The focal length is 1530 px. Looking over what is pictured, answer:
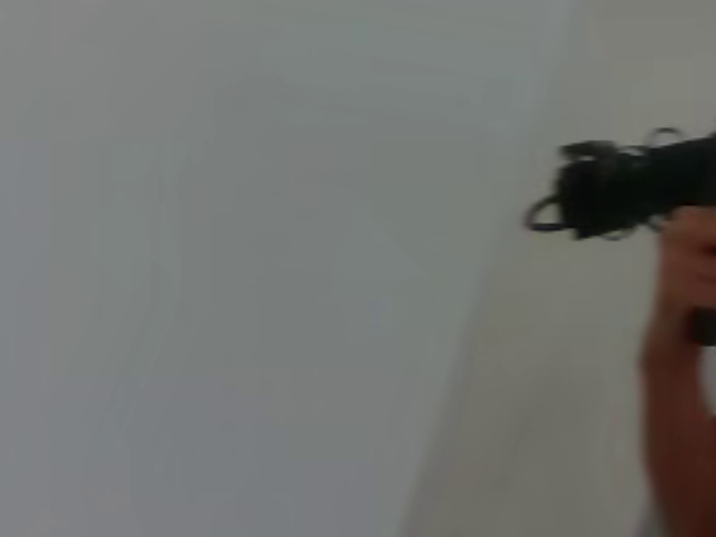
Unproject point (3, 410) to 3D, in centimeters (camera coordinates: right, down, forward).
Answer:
(-18.4, 7.4, 79.8)

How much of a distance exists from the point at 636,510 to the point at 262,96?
1.163 meters

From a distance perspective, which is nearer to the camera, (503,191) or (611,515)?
(503,191)

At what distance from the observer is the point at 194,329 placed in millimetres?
812

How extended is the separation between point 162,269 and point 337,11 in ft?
0.567

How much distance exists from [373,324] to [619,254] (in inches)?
44.07

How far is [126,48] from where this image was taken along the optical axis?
2.724 ft

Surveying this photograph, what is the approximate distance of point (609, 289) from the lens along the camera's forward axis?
1.882 meters

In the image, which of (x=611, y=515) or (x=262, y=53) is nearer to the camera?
(x=262, y=53)

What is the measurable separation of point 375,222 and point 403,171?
32 millimetres

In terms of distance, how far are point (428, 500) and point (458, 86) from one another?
1.066 meters

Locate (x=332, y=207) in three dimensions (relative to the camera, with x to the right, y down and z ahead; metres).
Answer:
(-0.014, -0.033, 0.827)

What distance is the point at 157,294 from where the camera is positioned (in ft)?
2.666

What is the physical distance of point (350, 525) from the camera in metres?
0.803

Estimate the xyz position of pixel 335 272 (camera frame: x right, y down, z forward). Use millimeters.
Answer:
(-12, 2, 822)

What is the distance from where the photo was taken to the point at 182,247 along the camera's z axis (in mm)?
817

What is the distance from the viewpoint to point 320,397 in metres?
0.812

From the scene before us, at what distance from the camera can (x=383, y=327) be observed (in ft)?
2.690

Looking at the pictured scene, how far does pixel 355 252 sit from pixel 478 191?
76 mm

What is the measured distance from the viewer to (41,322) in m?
0.806
